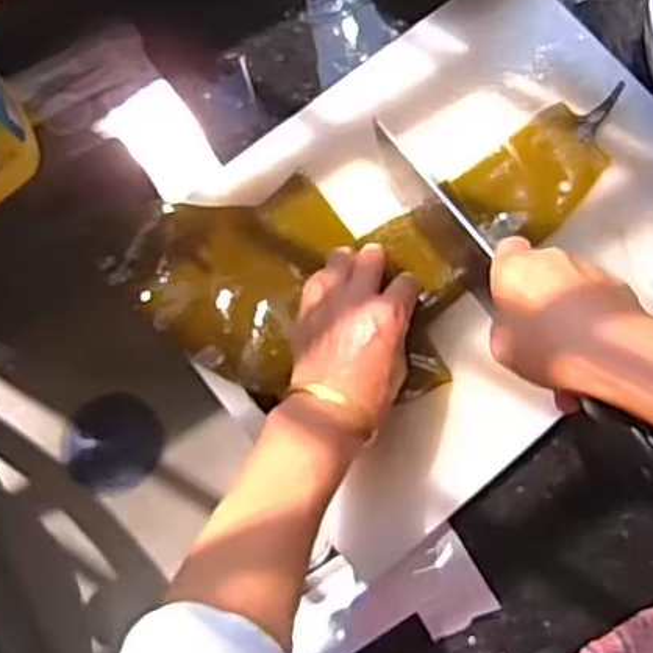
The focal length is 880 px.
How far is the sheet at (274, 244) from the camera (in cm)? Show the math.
Opposite edges: (124, 284), (606, 156)
Physical span ≈ 35.4 cm
Apparent span = sqrt((606 - 124)^2 + (284 - 156)^2) = 499 px
Distance = focal length * physical span / apparent span = 880 * 35.4 / 499 = 62.4 cm
